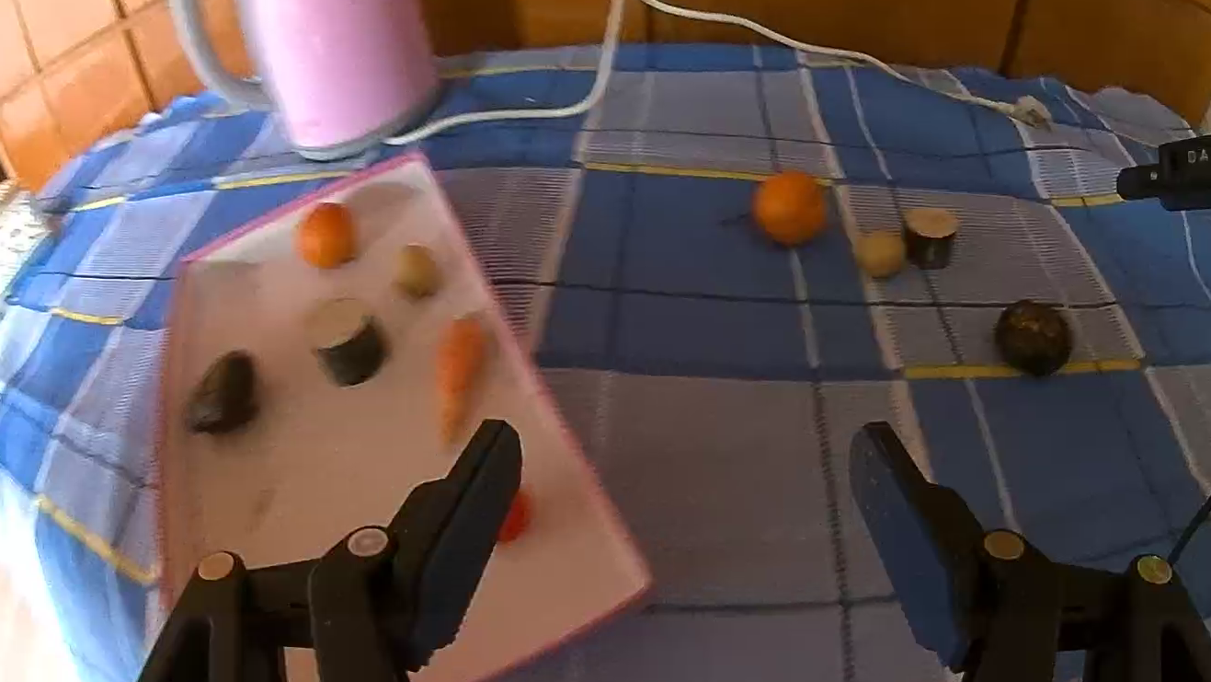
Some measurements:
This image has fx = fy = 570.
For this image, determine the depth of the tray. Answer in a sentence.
The distance from the camera to the tray is 20.3 cm.
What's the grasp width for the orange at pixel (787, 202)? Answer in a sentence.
Side to side, the width of the orange at pixel (787, 202) is about 4.1 cm.
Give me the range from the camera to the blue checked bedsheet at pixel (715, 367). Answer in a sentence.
The estimated depth of the blue checked bedsheet from the camera is 25.4 cm.
